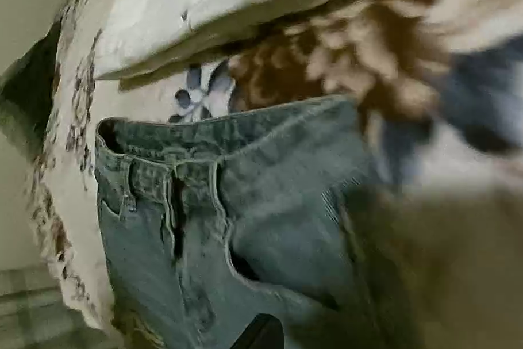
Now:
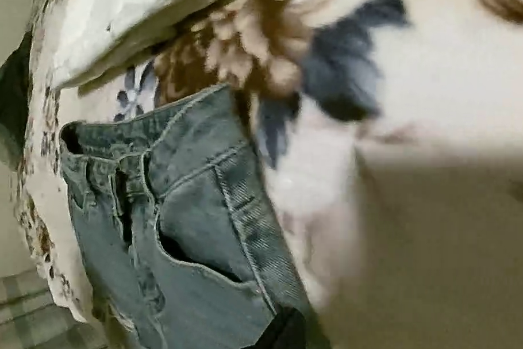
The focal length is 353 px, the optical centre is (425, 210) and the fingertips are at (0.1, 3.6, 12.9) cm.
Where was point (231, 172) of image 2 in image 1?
[352, 193]
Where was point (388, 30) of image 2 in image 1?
out of view
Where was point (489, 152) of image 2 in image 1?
out of view
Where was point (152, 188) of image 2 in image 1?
[224, 200]
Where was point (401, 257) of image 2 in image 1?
out of view
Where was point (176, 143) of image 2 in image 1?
[280, 154]
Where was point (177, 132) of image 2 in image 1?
[285, 141]
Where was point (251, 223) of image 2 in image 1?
[365, 250]
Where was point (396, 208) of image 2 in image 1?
out of view
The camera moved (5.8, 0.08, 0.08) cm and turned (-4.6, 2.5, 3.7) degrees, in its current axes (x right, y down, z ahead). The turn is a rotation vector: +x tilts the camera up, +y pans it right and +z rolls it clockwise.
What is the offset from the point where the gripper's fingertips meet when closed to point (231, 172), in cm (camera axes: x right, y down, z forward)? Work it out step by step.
Match in image 1: (352, 193)
Lens distortion: too large to triangulate
Depth ≈ 17.0 cm
Right of the camera ≈ -10.6 cm
Down from the camera ≈ -2.1 cm
From the fingertips = (right, down, depth) − fingertips = (-10.6, -2.1, 17.0) − (0.1, 3.6, 12.9) = (-10.7, -5.7, 4.1) cm
Is that point where the fingertips would close? no
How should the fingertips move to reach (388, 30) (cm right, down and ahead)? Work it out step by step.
Match in image 1: out of view, so can't triangulate
Depth ≈ 14.7 cm
Right of the camera ≈ -1.7 cm
Down from the camera ≈ -8.3 cm
From the fingertips = (right, down, depth) − fingertips = (-1.7, -8.3, 14.7) − (0.1, 3.6, 12.9) = (-1.8, -11.9, 1.8) cm
Is that point where the fingertips would close? no
